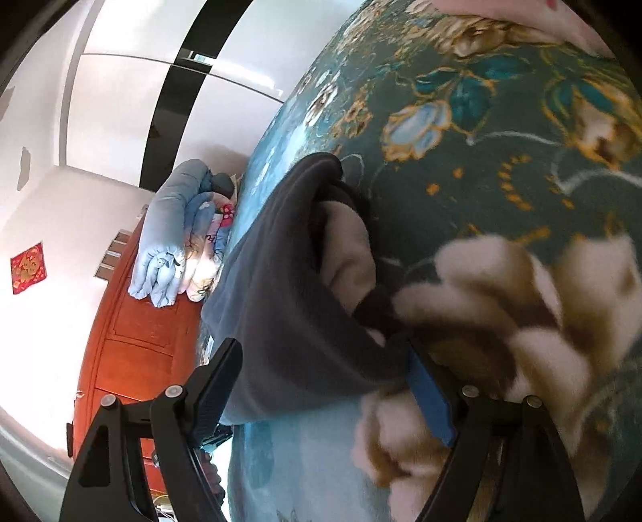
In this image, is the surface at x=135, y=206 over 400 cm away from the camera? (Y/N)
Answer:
N
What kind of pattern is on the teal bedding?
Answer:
Floral
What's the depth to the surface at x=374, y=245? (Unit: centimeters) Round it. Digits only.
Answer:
17
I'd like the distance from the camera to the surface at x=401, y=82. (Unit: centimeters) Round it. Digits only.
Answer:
19
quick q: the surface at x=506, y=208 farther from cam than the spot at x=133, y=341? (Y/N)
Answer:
N
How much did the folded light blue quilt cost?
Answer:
The photo doesn't show any price, so I can't tell how much it cost.
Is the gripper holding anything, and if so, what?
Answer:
The gripper's jaws are open and don't appear to be holding anything, though the bunched grey fabric is right by them.
